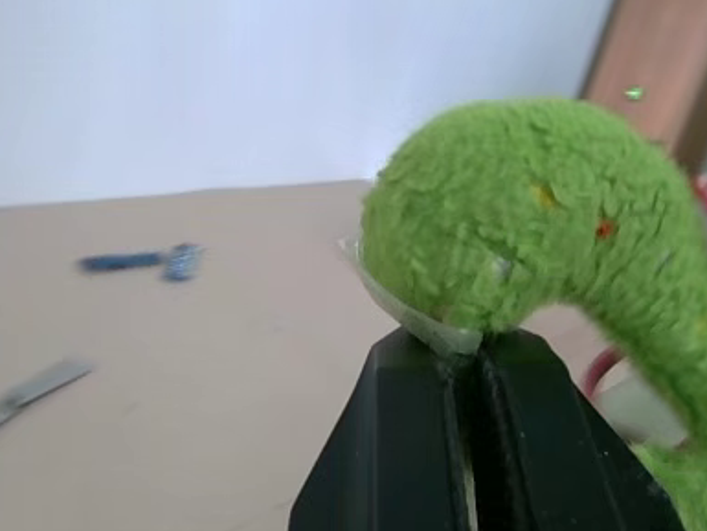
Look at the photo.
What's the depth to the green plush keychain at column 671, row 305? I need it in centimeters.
10.4 cm
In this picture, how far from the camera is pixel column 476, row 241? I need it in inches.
3.3 in
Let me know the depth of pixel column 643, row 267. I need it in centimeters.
10.0 cm
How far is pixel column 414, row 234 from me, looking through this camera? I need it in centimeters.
8.5 cm
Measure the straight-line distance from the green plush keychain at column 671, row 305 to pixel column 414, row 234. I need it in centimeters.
4.4 cm
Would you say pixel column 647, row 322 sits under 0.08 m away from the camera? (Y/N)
N
